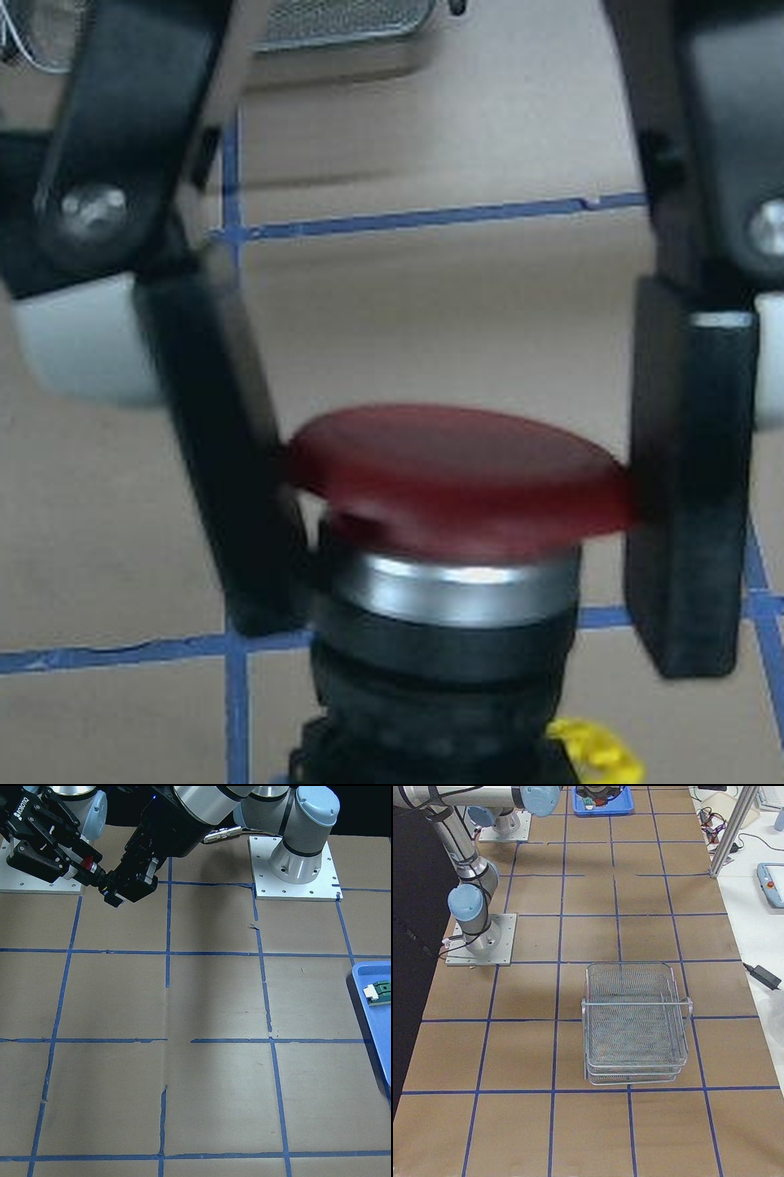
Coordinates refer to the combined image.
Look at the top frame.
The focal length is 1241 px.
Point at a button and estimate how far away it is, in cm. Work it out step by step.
Pixel: (458, 477)
Edges: (292, 482), (629, 482)
Span in the image = 629 - 292 = 337 px
Actual span: about 3.7 cm
Distance from the camera = focal length * actual span / span in the image = 1241 * 3.7 / 337 = 13.6 cm
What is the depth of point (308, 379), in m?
0.641
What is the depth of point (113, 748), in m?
0.553
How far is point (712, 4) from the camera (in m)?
0.107
